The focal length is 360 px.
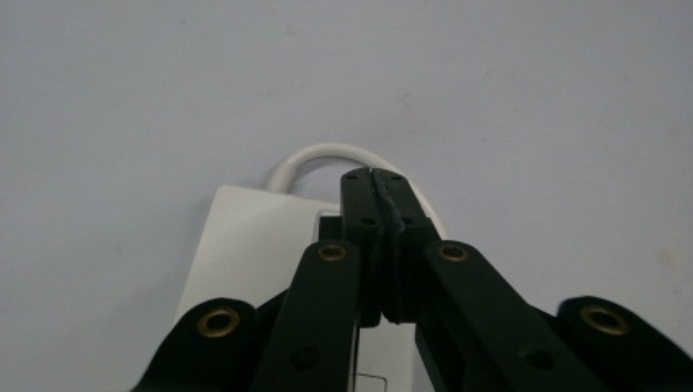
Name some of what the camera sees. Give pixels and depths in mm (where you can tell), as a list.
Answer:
- white cord (314, 155)
- white power strip (270, 245): 136 mm

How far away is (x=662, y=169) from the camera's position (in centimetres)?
19.9

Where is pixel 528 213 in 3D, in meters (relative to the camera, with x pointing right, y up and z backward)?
(0.092, -0.008, -0.178)

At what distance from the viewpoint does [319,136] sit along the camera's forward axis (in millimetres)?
187

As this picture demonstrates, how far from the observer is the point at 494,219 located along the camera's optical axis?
176 mm

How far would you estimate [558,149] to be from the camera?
197 millimetres

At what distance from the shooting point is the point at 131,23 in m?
0.208

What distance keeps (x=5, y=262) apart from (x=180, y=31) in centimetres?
14.6

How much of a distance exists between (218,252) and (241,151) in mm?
64

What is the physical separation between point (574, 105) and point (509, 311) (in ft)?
0.667

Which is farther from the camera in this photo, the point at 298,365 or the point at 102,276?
the point at 102,276

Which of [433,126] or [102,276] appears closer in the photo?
[102,276]

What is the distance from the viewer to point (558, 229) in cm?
17.7

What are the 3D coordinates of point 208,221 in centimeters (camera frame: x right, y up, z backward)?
(-5.4, -1.0, -13.8)

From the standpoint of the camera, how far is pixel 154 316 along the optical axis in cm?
14.5

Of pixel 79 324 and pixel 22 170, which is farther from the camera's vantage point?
pixel 22 170

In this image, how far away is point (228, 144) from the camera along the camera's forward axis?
18.0cm
